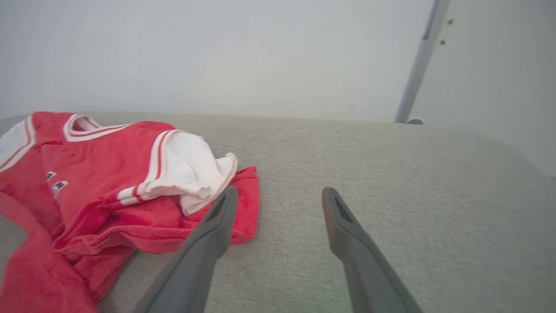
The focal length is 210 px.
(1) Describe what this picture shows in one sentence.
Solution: A crumpled red and white garment lies on the left of a grey surface, with two dark gripper fingers in the foreground and a pale wall behind.
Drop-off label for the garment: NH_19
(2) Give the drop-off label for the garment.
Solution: NH_19
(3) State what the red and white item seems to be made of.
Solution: It seems to be made of soft fabric.
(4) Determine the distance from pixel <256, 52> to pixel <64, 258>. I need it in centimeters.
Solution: approx 43.8 cm
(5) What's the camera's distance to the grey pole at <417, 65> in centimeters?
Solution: Estimated at 44.2 cm.
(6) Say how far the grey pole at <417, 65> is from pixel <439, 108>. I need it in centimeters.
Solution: I get 16.2 cm.
